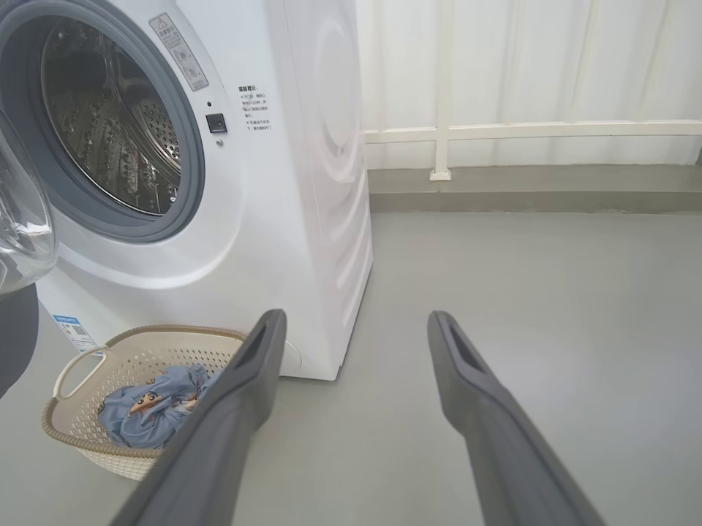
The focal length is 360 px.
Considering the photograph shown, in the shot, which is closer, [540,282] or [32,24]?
[32,24]

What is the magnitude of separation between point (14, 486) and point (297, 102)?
76.3 centimetres

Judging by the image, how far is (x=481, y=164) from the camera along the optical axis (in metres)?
1.42

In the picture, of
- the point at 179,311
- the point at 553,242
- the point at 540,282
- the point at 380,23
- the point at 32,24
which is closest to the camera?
the point at 32,24

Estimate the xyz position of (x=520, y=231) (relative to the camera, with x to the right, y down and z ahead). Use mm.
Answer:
(515, -97, 1114)

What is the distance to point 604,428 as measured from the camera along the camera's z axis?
541 mm

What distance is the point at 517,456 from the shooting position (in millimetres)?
63

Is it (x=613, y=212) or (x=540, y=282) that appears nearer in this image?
(x=540, y=282)

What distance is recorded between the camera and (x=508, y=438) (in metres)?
0.07

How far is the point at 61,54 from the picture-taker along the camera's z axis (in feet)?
1.90

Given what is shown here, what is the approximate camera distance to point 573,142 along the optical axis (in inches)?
51.96

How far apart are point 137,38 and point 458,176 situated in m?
1.15

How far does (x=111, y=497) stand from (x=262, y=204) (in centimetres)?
51.0

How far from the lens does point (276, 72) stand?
396 mm

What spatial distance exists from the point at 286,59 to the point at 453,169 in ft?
3.68

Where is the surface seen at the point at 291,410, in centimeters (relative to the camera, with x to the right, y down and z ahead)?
(-10.9, 26.7, 62.8)

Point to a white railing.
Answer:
(573, 129)

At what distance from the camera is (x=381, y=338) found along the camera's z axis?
767 millimetres
